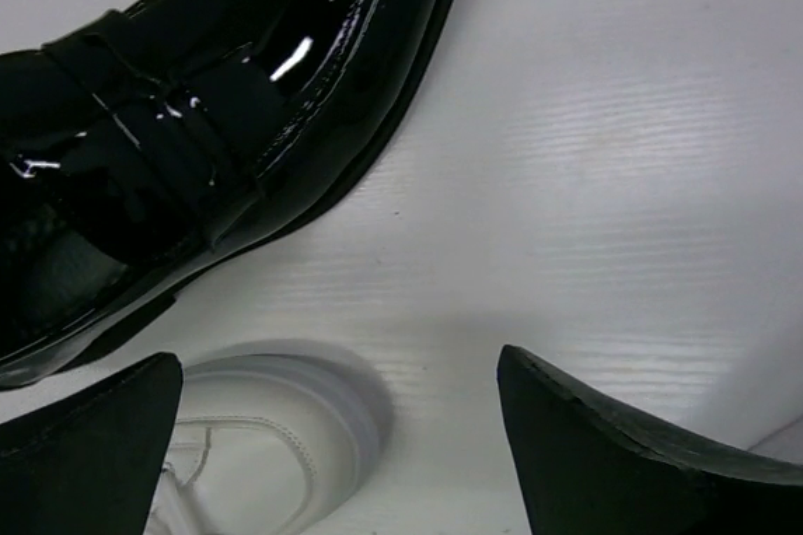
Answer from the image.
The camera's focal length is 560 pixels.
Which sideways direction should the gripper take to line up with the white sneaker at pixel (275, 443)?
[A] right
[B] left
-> B
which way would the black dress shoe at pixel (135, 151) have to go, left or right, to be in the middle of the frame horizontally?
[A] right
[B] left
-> A
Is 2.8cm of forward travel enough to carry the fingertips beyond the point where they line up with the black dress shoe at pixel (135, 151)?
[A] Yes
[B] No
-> B
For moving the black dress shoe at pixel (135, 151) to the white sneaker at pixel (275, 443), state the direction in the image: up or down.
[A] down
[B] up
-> A
